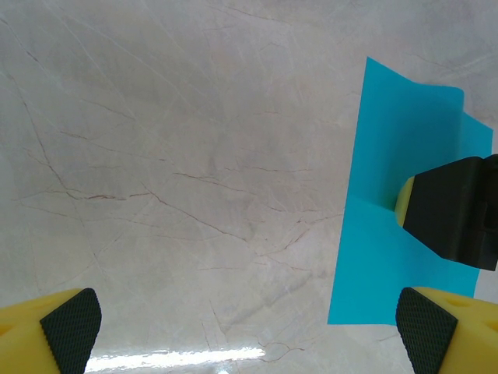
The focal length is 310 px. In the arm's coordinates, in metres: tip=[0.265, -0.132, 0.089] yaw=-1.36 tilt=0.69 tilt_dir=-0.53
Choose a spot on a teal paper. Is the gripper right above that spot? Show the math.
Teal paper: pixel (415, 128)
Where the gripper would land: (177, 261)
Gap right in the picture ≈ 0.193 m
Gap up in the picture ≈ 0.086 m
Picture right, in the arm's axes = (cos(yaw), sin(yaw)) = (cos(-1.36), sin(-1.36)) = (0.209, -0.978)
Picture up, in the arm's axes = (-sin(yaw), cos(yaw)) = (0.978, 0.209)
Move = gap right × picture right + gap up × picture up = 0.193 × (0.209, -0.978) + 0.086 × (0.978, 0.209) = (0.124, -0.171) m
New position = tip + move = (0.265, -0.132) + (0.124, -0.171) = (0.389, -0.303) m
Distance to move = √(0.124² + (-0.171)²) = 0.211 m
Lined up (within 0.02 m)? 0.211 ≥ 0.02, so no
